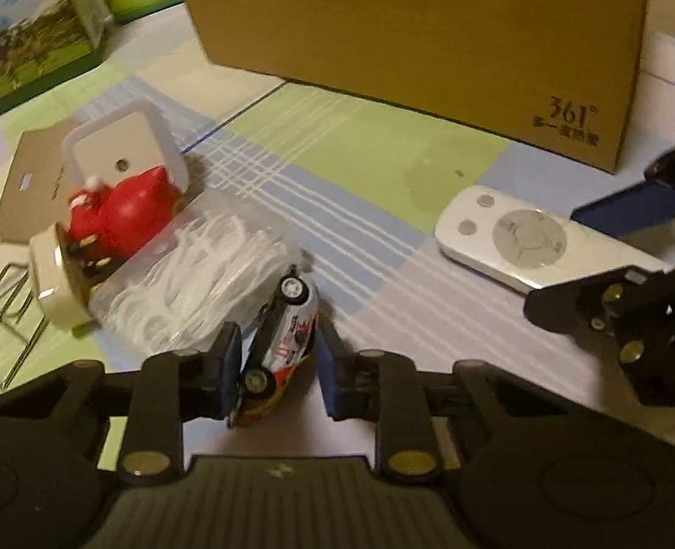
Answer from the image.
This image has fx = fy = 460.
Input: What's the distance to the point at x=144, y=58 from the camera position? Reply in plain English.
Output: It's 40.0 cm away.
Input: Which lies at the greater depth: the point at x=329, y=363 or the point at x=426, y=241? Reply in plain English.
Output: The point at x=426, y=241, it's more distant.
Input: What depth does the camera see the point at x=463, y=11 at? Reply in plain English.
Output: The camera is 18.6 cm from the point at x=463, y=11.
